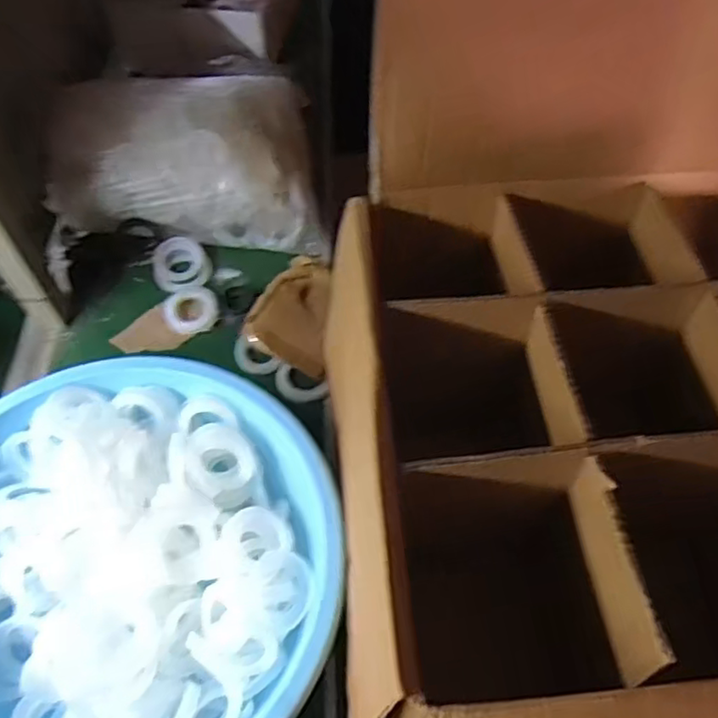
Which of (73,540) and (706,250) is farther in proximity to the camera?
(706,250)

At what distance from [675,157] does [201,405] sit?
509mm

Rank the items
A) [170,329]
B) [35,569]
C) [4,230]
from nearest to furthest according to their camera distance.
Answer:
[35,569]
[4,230]
[170,329]

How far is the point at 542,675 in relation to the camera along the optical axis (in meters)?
0.43

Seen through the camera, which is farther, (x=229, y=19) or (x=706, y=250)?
(x=229, y=19)

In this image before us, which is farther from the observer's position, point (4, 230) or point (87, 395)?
point (4, 230)

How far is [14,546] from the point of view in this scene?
57.9 cm

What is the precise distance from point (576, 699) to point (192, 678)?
363 millimetres

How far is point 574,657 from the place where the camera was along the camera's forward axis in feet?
1.43

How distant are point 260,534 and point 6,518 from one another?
0.23 meters

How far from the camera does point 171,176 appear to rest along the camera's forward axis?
2.711ft

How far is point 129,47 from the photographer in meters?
1.06

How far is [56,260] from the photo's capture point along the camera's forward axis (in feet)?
2.81

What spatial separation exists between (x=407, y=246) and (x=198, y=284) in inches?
12.60

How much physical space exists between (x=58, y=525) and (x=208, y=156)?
1.524 ft

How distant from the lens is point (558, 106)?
537 millimetres

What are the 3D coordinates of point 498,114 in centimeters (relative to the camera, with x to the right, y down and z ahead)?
(11.3, -19.7, 53.7)

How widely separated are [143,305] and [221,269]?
0.11m

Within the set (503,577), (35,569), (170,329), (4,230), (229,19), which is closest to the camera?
(503,577)

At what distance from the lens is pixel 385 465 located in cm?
40.8

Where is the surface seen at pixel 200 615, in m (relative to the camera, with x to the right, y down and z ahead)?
(-0.136, 0.220, 0.569)

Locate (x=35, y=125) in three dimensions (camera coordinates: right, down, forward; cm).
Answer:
(-40.3, -29.1, 82.6)

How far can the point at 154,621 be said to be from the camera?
540 millimetres
